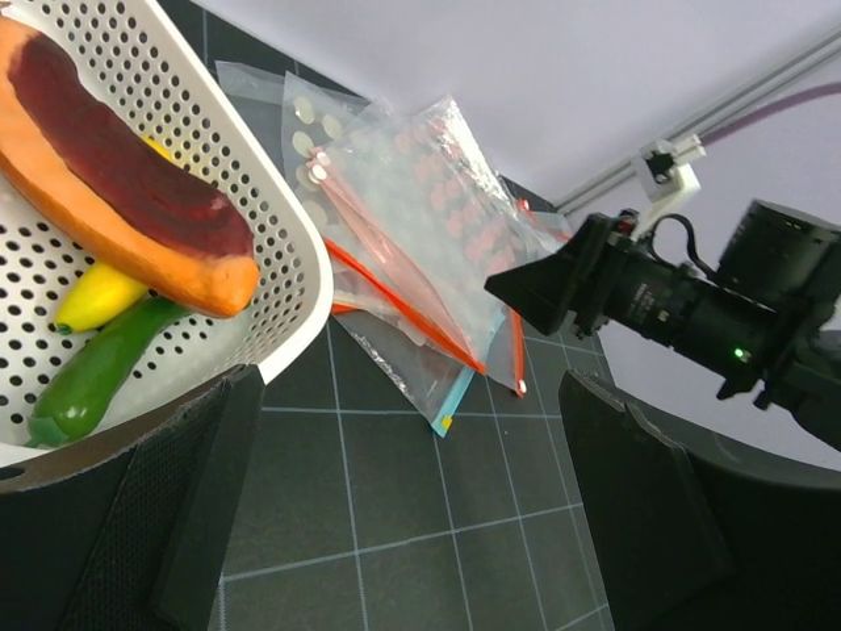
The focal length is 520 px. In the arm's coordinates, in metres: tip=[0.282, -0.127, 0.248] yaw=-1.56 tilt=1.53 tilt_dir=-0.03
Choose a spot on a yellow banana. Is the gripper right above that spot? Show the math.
Yellow banana: pixel (103, 292)
Where the gripper would land: (132, 532)
Error right in the image ≈ -0.065 m
Error up in the image ≈ 0.114 m
Image right, in the arm's axes = (cos(yaw), sin(yaw)) = (cos(-1.56), sin(-1.56)) = (0.011, -1.000)
Image up, in the arm's axes = (-sin(yaw), cos(yaw)) = (1.000, 0.011)
Move = error right × image right + error up × image up = -0.065 × (0.011, -1.000) + 0.114 × (1.000, 0.011) = (0.113, 0.066) m
New position = tip + move = (0.282, -0.127) + (0.113, 0.066) = (0.395, -0.061) m
Distance to move = √(0.113² + 0.066²) = 0.131 m
Lined up (within 0.02 m)? 0.131 ≥ 0.02, so no
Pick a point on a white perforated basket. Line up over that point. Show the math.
White perforated basket: pixel (138, 66)
Where the gripper would land: (132, 532)
Error right in the image ≈ -0.105 m
Error up in the image ≈ 0.276 m
Image right, in the arm's axes = (cos(yaw), sin(yaw)) = (cos(-1.56), sin(-1.56)) = (0.011, -1.000)
Image up, in the arm's axes = (-sin(yaw), cos(yaw)) = (1.000, 0.011)
Move = error right × image right + error up × image up = -0.105 × (0.011, -1.000) + 0.276 × (1.000, 0.011) = (0.275, 0.108) m
New position = tip + move = (0.282, -0.127) + (0.275, 0.108) = (0.557, -0.019) m
Distance to move = √(0.275² + 0.108²) = 0.295 m
Lined up to begin with (within 0.02 m)? 0.295 ≥ 0.02, so no
